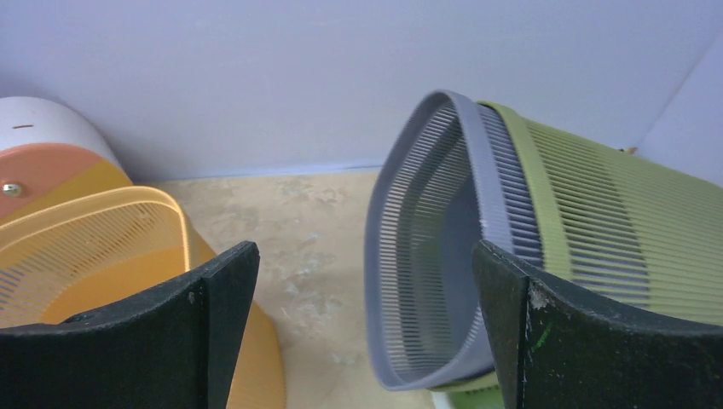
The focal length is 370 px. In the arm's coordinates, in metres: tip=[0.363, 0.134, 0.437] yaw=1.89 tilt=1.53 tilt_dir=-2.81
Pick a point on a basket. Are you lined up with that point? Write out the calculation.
Basket: pixel (101, 246)
Where the gripper would land, going straight down: (405, 379)
Error right in the picture ≈ -0.312 m
Error up in the picture ≈ 0.122 m
Picture right, in the arm's axes = (cos(yaw), sin(yaw)) = (cos(1.89), sin(1.89)) = (-0.314, 0.949)
Picture up, in the arm's axes = (-sin(yaw), cos(yaw)) = (-0.949, -0.314)
Move = error right · picture right + error up · picture up = -0.312 · (-0.314, 0.949) + 0.122 · (-0.949, -0.314) = (-0.018, -0.334) m
Target = tip + move = (0.363, 0.134) + (-0.018, -0.334) = (0.345, -0.200) m
Length of the move = √((-0.018)² + (-0.334)²) = 0.334 m
Lined up (within 0.02 m)? 0.334 ≥ 0.02, so no
